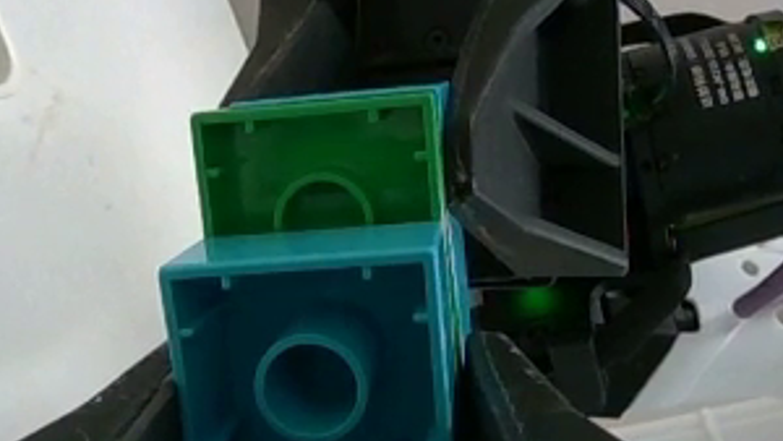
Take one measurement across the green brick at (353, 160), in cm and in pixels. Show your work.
Physical span ~ 3.2 cm
Edge pixels: (197, 172), (442, 154)
Span in pixels = sqrt((442 - 197)**2 + (172 - 154)**2) = 246 px
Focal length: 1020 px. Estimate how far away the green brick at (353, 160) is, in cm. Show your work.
Distance from the camera = focal length * physical span / span in pixels = 1020 * 3.2 / 246 = 13.3 cm
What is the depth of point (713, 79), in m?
0.290
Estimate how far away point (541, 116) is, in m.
0.199
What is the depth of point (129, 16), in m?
0.591
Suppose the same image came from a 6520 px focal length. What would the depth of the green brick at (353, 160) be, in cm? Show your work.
Distance from the camera = focal length * physical span / span in pixels = 6520 * 3.2 / 246 = 84.8 cm
